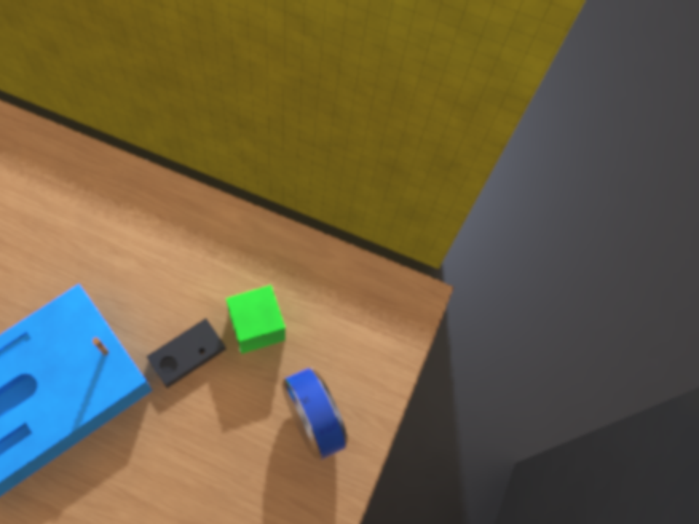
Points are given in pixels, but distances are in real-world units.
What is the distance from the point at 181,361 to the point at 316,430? Approx. 0.17 m.
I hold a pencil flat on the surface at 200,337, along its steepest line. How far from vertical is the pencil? Approx. 90 deg.
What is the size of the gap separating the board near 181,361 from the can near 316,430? Approx. 0.08 m.
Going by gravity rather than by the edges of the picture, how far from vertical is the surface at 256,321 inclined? Approx. 90 deg.
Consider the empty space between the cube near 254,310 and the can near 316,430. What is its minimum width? Approx. 0.05 m.
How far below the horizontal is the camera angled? Approx. 68 deg.
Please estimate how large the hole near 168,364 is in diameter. Approx. 0.02 m.
